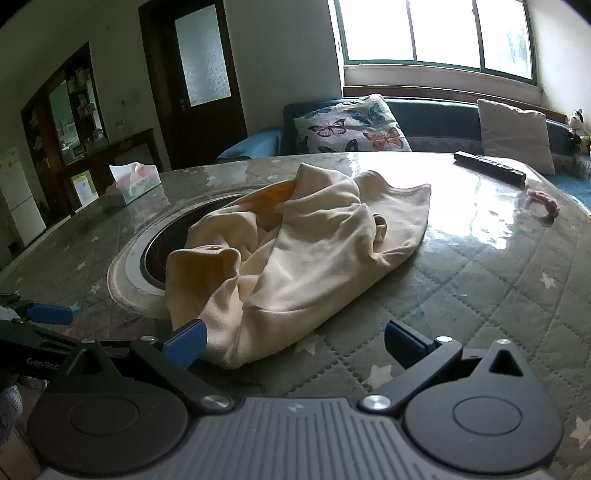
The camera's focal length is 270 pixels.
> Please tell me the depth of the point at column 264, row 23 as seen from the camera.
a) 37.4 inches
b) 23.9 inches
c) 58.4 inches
c
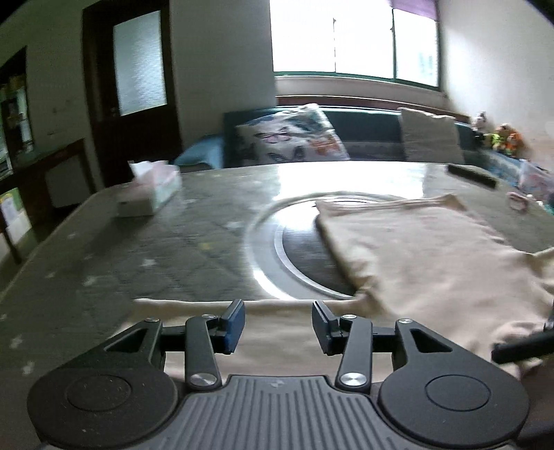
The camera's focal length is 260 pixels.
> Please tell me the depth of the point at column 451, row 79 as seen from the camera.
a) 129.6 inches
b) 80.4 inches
b
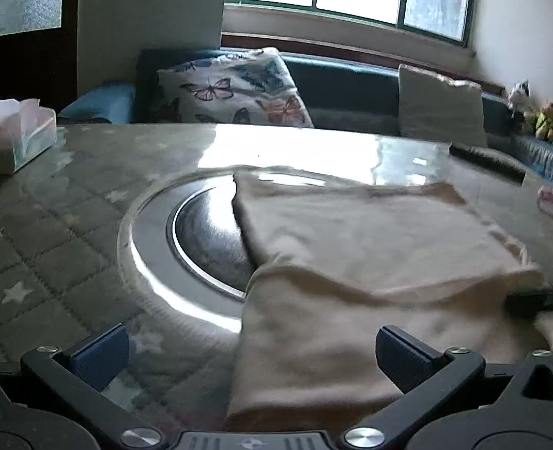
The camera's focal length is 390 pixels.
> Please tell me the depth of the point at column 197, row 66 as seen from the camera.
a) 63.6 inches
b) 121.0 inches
a
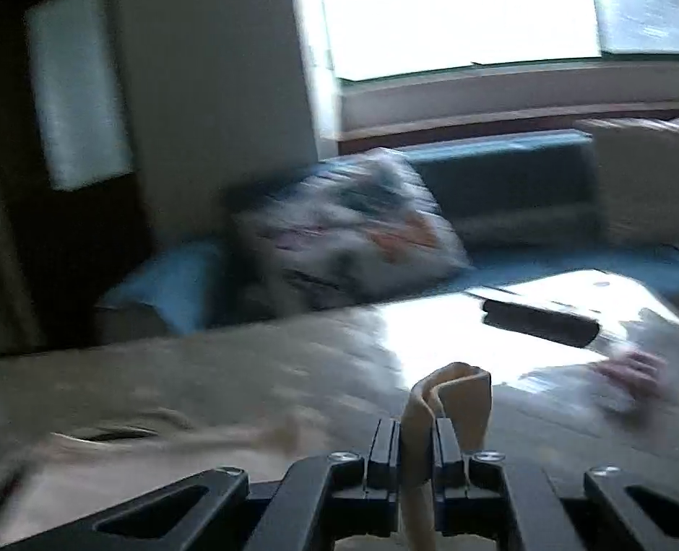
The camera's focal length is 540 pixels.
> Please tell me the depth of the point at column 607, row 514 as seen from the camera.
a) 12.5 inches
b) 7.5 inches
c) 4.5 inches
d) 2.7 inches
d
